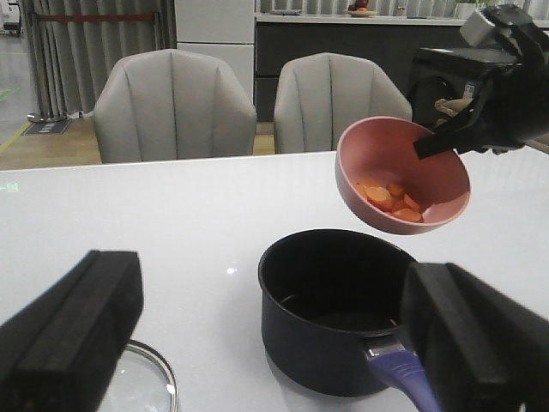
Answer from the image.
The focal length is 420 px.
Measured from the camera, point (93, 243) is 612 mm away.
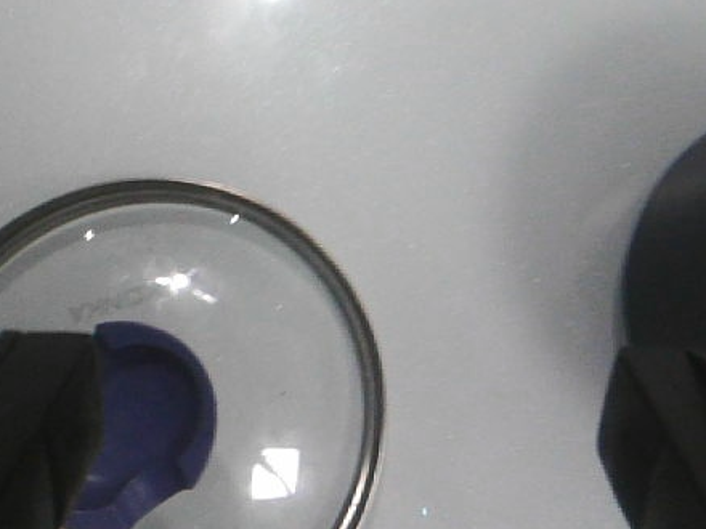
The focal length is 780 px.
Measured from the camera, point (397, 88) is 310 mm away.
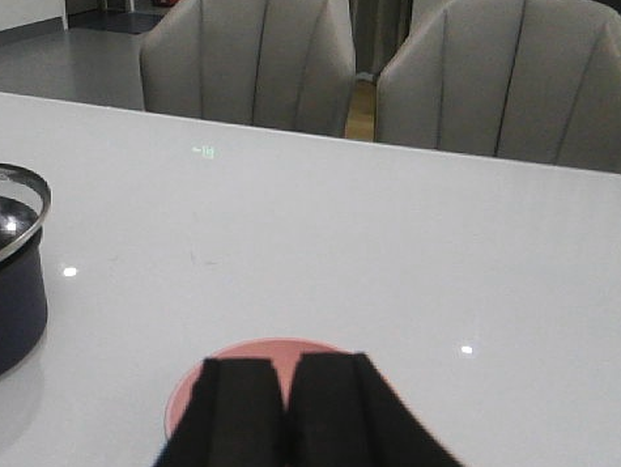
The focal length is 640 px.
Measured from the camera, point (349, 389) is 99 mm away.
